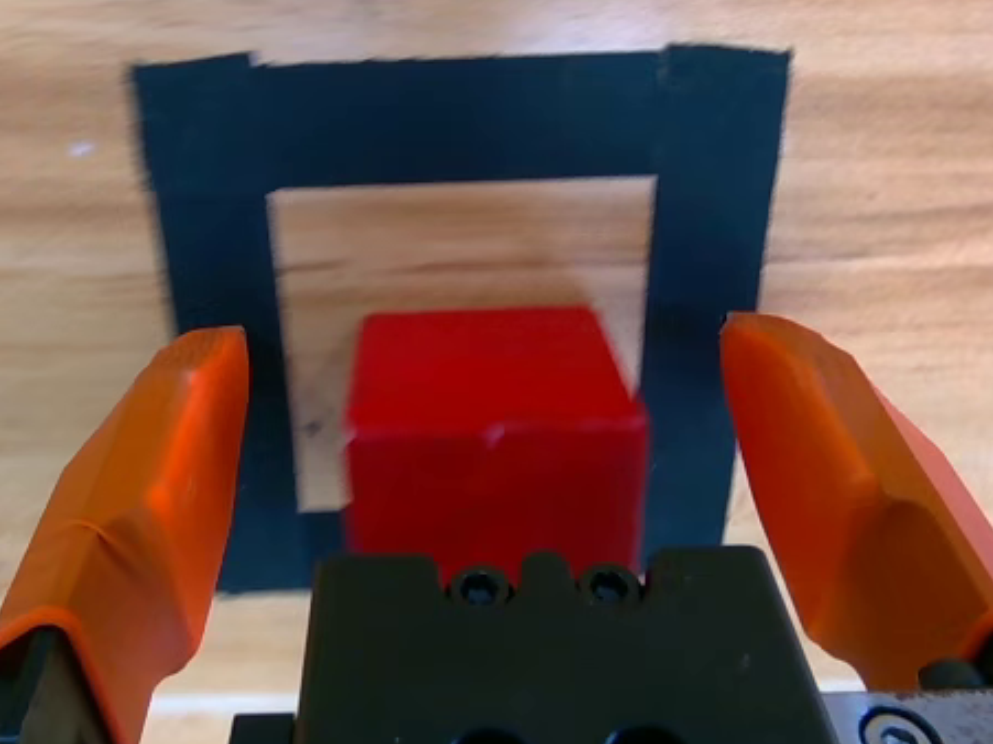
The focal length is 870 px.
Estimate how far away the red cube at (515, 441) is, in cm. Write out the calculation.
Physical size ~ 3.9 cm
Edge pixels: (348, 441), (644, 441)
Apparent size = 644 - 348 = 296 px
Distance = focal length * physical size / apparent size = 870 * 3.9 / 296 = 11.5 cm
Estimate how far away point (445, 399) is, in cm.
12.1
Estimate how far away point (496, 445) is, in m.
0.114
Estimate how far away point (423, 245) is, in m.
0.145
